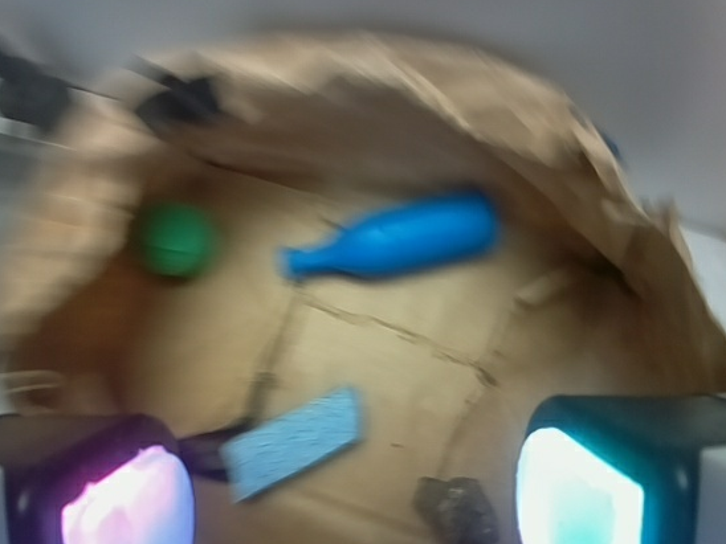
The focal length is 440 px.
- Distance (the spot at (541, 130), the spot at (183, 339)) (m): 0.20
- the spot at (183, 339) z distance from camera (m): 0.24
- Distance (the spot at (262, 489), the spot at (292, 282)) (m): 0.11
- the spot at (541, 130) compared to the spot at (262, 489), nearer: spot at (541, 130)
